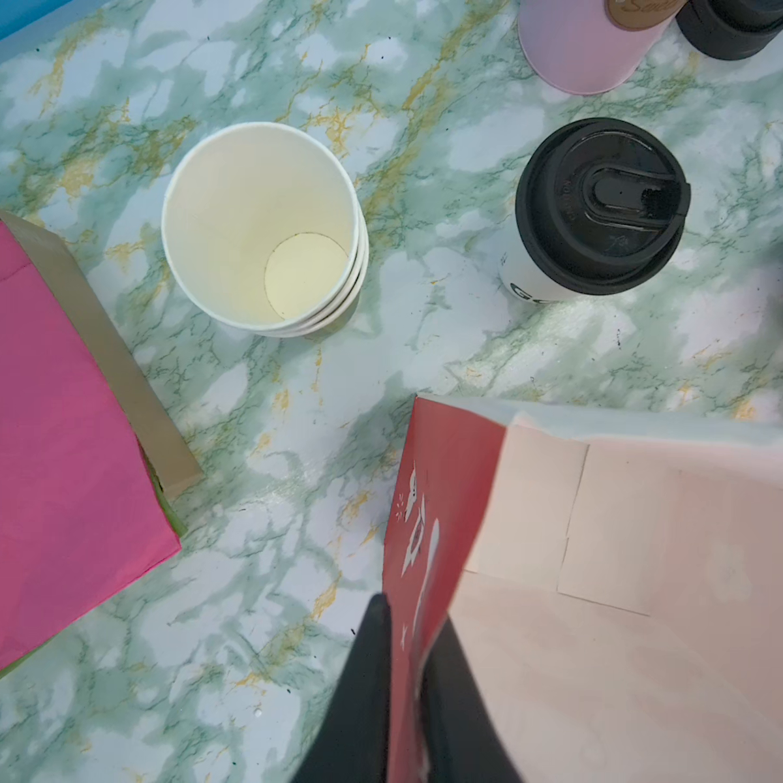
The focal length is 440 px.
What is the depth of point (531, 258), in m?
0.238
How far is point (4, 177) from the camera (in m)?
0.333
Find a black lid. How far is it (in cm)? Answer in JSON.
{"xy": [600, 206], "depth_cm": 22.0}
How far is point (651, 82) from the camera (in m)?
0.352
